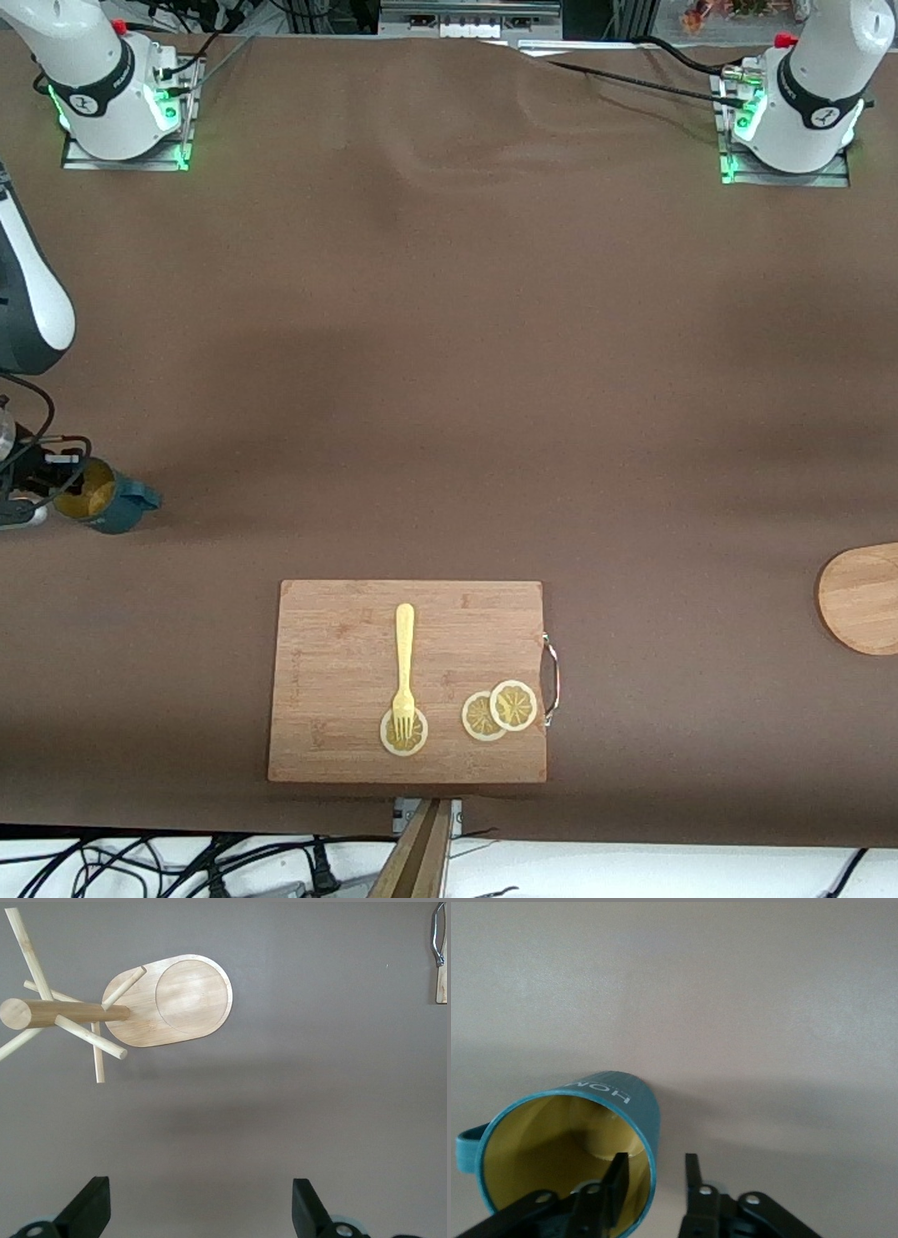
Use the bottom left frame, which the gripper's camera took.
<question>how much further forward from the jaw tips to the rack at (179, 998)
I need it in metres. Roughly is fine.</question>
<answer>0.36 metres</answer>
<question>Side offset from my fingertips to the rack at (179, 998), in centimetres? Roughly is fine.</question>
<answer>6 centimetres to the left</answer>
